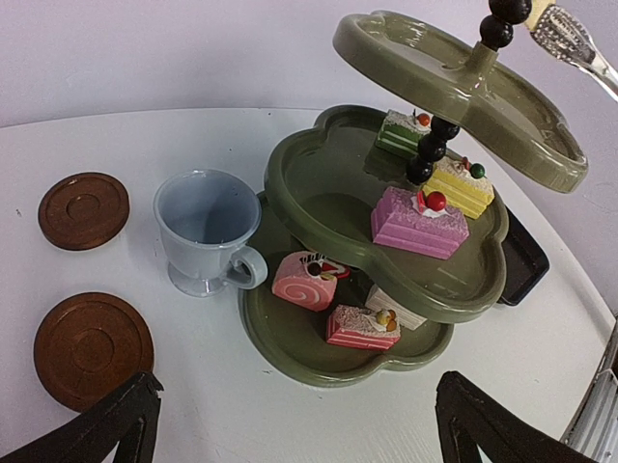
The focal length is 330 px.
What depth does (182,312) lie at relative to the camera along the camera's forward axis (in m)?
0.284

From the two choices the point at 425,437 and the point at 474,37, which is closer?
the point at 425,437

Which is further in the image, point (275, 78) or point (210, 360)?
point (275, 78)

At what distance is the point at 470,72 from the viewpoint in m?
0.182

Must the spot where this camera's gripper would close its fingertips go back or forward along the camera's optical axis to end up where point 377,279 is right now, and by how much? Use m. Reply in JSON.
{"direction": "forward", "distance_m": 0.114}

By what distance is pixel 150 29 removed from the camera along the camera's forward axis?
0.386 m

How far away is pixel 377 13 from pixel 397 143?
0.431 ft

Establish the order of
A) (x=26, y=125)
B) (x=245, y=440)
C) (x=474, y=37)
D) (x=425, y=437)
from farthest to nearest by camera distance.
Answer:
(x=474, y=37) > (x=26, y=125) > (x=425, y=437) > (x=245, y=440)

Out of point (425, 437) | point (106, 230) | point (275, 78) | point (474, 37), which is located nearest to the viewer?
point (425, 437)

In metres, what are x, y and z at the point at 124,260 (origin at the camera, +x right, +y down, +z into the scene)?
(-0.177, 0.036, 0.298)

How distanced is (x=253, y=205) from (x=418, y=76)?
17.5 centimetres

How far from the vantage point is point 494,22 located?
154 mm

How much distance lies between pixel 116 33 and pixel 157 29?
0.063m

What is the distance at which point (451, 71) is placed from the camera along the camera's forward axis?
0.186 m

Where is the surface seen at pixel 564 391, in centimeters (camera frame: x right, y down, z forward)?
(40.0, 25.1, 33.6)

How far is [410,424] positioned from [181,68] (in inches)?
22.38

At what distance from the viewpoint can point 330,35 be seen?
1.692 ft

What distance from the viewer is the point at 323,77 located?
1.924 feet

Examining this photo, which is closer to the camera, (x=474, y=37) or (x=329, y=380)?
(x=329, y=380)

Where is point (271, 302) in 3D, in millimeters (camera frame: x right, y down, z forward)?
(-27, 76, 315)

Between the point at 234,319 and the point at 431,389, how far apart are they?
0.218 metres

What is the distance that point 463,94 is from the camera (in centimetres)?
13.5

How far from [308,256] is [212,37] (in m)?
0.377

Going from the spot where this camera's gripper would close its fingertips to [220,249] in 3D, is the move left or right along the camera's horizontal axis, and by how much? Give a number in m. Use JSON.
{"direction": "left", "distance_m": 0.058}

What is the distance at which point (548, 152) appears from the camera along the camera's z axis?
0.125 metres

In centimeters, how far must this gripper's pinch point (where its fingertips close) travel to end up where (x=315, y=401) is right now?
20.0

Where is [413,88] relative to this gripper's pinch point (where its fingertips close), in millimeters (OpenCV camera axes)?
(54, -117, 46)
